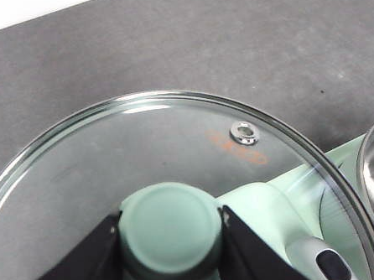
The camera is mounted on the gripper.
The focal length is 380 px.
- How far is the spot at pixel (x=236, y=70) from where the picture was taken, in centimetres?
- 50 cm.
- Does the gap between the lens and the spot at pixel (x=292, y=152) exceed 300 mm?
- No.
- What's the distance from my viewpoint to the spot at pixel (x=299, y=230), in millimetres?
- 163 mm.
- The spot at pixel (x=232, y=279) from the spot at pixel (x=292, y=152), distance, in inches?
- 3 in.
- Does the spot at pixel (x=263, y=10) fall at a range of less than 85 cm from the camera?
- Yes.
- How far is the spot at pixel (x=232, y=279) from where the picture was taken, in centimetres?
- 10 cm.
